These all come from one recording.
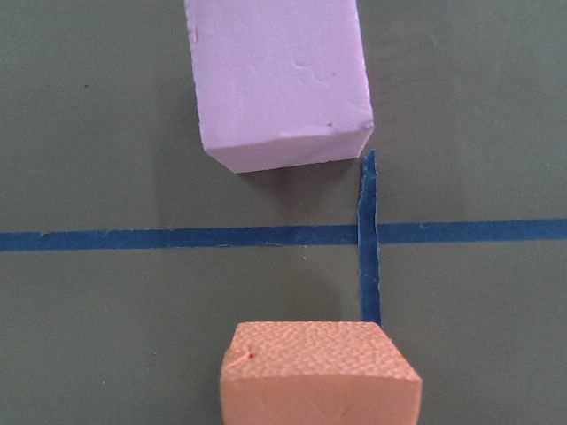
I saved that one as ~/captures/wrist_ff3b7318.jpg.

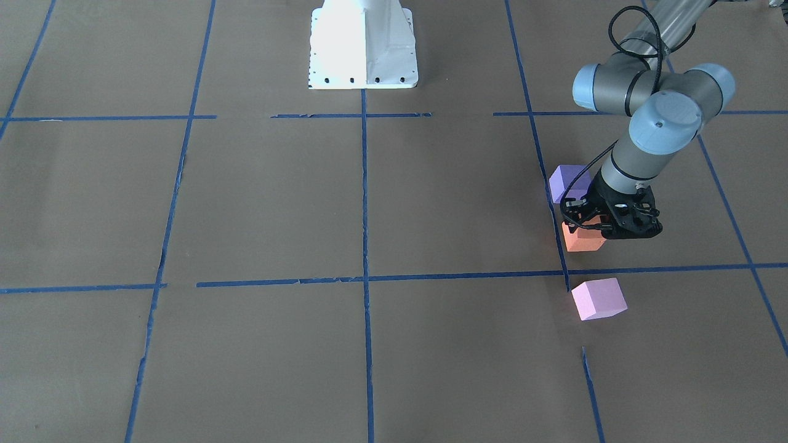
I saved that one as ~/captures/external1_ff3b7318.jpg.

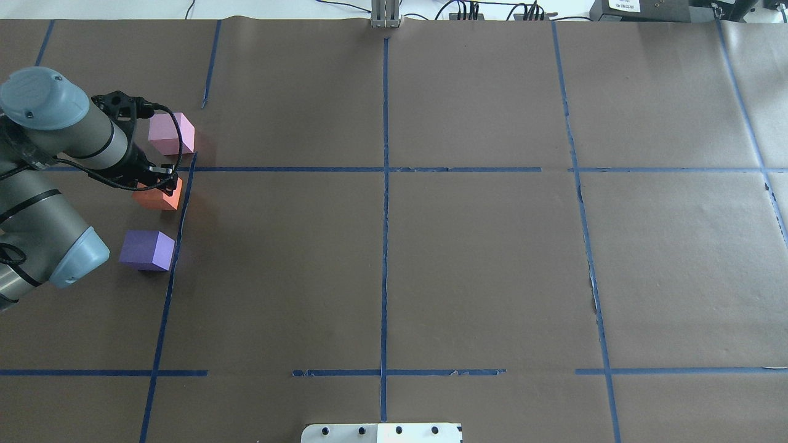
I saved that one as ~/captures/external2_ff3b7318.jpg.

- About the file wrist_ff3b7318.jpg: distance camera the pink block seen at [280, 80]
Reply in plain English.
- From the lens, the pink block seen at [280, 80] is about 0.148 m away.
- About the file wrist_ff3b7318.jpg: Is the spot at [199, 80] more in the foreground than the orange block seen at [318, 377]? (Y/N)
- N
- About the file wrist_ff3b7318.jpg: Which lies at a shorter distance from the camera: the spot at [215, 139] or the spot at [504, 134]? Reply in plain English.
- Between the spot at [215, 139] and the spot at [504, 134], the one closer to the camera is the spot at [215, 139].
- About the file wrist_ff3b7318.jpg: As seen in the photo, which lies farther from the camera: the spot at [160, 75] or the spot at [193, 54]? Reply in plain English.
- Looking at the spot at [160, 75] and the spot at [193, 54], the one further back is the spot at [160, 75].
